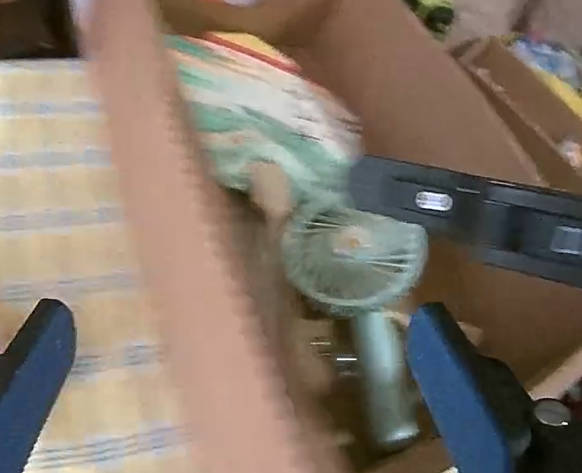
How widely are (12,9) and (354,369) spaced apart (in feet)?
2.182

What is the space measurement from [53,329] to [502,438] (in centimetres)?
9.1

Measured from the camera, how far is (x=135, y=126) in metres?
0.267

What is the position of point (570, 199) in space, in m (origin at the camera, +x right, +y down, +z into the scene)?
(0.065, -0.007, 0.105)

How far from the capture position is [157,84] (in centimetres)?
22.9

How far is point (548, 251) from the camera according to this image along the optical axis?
110 mm

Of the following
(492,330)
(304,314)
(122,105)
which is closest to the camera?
(122,105)

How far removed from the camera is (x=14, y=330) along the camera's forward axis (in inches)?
9.50

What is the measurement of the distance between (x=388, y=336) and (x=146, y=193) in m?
0.166

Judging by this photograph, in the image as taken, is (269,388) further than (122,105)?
No

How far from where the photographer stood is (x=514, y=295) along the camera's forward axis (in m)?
0.340

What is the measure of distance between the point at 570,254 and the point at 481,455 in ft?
0.170

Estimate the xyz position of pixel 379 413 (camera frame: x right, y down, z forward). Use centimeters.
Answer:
(5.2, 10.3, 28.3)

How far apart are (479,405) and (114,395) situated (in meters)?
0.212

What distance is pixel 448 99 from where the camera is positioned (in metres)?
0.368

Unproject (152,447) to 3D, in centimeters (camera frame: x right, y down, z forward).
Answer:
(-6.8, 11.0, 24.0)

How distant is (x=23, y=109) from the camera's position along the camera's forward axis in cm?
31.7

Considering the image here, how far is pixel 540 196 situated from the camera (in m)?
0.110

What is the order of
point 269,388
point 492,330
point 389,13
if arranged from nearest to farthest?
point 269,388 < point 492,330 < point 389,13

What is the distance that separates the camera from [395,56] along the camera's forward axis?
1.331 ft

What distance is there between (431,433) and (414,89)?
0.855 ft

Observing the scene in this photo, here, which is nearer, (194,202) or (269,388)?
(269,388)

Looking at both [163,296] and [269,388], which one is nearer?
[269,388]
